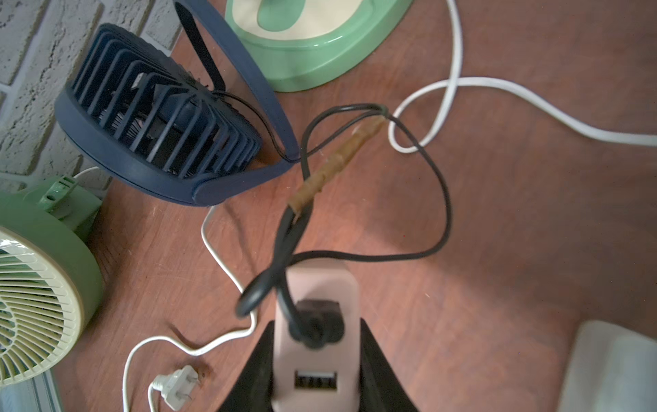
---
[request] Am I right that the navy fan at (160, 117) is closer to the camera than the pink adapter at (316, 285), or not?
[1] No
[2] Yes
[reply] 1
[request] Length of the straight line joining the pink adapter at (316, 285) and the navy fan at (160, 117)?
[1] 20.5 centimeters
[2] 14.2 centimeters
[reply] 2
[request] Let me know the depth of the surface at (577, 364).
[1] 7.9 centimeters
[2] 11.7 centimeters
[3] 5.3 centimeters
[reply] 2
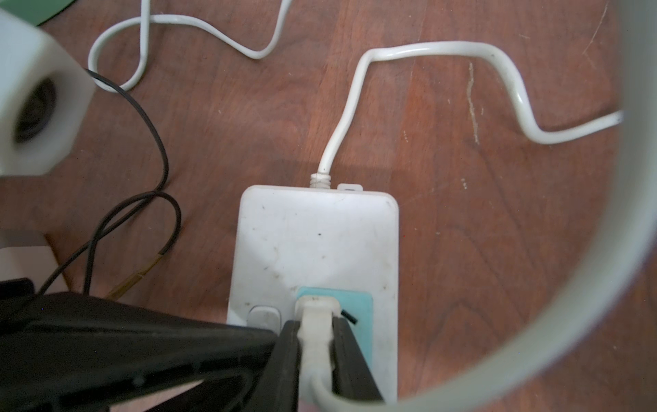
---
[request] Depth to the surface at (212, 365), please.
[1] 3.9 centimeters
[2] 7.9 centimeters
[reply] 2
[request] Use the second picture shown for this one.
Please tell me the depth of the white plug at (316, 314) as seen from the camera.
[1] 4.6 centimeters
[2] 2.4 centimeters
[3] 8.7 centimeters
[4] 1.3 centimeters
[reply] 3
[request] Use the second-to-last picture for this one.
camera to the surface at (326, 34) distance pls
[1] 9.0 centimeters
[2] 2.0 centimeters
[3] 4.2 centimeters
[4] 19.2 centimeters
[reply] 4
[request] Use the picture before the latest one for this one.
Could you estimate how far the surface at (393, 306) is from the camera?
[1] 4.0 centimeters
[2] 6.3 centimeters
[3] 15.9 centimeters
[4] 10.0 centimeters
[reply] 3
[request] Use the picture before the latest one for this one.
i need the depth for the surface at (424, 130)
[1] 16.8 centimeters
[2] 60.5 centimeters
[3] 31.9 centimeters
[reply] 1
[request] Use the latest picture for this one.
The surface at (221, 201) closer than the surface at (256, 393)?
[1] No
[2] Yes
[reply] 1
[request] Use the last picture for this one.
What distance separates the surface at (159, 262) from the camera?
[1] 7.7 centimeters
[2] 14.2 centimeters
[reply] 2
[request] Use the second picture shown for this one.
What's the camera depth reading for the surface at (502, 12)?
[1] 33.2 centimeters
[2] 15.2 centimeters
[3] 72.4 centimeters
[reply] 2
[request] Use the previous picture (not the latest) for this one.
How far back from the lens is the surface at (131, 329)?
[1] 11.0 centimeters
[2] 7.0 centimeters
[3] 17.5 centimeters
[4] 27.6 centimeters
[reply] 4
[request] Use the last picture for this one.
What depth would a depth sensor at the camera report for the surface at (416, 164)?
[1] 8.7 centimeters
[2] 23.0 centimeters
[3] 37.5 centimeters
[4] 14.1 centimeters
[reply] 4
